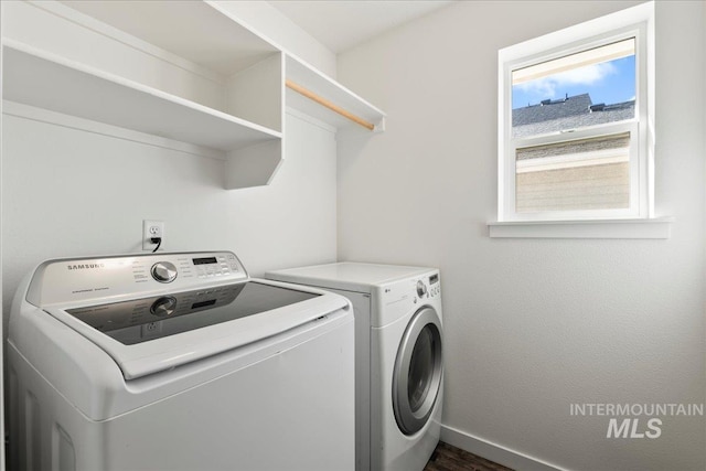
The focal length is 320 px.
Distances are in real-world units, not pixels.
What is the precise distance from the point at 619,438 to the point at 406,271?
119 centimetres

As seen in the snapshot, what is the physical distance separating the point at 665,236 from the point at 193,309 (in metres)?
1.79

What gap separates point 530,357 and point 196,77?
6.94 ft

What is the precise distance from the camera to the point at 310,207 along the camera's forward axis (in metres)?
2.12

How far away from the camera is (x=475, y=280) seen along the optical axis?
1.76m

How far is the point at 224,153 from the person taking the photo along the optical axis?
1.60 m

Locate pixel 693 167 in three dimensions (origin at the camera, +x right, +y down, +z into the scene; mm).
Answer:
(1357, -273, 1264)

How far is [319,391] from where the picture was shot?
2.87 feet

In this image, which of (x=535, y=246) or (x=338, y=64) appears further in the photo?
(x=338, y=64)

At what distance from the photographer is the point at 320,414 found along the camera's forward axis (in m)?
0.88

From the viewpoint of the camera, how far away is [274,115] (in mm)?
1363

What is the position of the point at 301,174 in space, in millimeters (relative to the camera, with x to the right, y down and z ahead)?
(-332, -392, 2049)

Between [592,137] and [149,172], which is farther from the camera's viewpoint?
[592,137]

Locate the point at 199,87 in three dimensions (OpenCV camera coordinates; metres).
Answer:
(-0.71, -0.68, 1.47)

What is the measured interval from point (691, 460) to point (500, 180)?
1.41 meters

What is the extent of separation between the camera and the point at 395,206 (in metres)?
2.04

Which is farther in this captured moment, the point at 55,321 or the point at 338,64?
the point at 338,64

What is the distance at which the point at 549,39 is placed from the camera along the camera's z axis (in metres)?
1.61

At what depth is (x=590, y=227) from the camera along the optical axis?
144 centimetres

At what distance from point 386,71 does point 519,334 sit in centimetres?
177

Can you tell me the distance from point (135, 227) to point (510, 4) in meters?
2.11

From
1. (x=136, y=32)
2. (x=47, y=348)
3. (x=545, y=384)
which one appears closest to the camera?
(x=47, y=348)

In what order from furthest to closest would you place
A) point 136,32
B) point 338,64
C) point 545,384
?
point 338,64, point 545,384, point 136,32
